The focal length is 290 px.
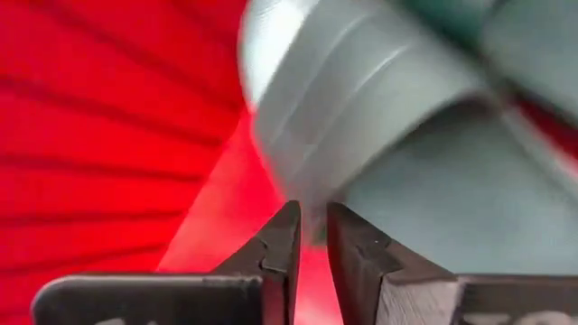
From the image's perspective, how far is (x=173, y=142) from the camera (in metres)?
0.178

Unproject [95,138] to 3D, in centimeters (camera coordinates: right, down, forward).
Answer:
(-9.6, -1.3, 14.2)

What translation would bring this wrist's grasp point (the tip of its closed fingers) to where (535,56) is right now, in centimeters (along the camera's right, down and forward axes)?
(8.7, -6.2, 0.5)

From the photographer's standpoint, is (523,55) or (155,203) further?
(155,203)

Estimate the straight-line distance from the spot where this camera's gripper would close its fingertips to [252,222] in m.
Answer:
0.098

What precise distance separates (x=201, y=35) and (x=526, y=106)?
157mm

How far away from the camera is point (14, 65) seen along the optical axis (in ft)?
0.349

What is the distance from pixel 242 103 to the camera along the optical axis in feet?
0.666

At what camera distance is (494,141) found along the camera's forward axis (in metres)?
0.111

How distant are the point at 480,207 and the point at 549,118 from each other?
5.0cm

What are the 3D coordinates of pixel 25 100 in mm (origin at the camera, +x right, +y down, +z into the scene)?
(-104, -26, 114)

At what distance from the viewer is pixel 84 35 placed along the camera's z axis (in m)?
0.117

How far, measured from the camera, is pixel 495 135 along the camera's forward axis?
110 millimetres

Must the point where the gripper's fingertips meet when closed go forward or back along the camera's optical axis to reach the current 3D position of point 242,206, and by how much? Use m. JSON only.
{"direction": "forward", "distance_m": 0.093}

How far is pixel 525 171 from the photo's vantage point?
0.351 ft

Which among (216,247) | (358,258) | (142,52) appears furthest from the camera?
(216,247)

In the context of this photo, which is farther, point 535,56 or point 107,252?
point 107,252

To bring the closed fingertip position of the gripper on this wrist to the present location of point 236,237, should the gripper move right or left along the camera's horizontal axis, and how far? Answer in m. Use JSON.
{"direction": "left", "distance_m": 0.048}

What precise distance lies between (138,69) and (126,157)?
49 millimetres

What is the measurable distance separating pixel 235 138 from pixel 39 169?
0.111m

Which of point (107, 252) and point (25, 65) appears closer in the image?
point (25, 65)

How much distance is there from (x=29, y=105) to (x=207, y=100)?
8.5 centimetres

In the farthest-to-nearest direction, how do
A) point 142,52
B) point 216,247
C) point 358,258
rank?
point 216,247 > point 142,52 > point 358,258

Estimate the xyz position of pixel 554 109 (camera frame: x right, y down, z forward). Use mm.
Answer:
(107, -23, 118)

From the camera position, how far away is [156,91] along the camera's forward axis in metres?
0.153

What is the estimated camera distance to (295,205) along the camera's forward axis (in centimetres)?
10.1
